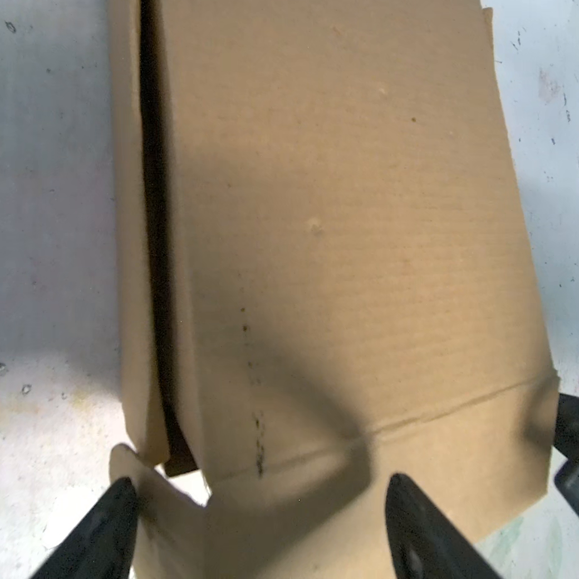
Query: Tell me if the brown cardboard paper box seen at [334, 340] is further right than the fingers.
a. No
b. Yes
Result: b. Yes
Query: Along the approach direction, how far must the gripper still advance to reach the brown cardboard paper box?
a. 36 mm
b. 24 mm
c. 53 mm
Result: b. 24 mm
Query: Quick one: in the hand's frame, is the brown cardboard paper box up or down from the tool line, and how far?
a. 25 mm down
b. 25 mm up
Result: b. 25 mm up
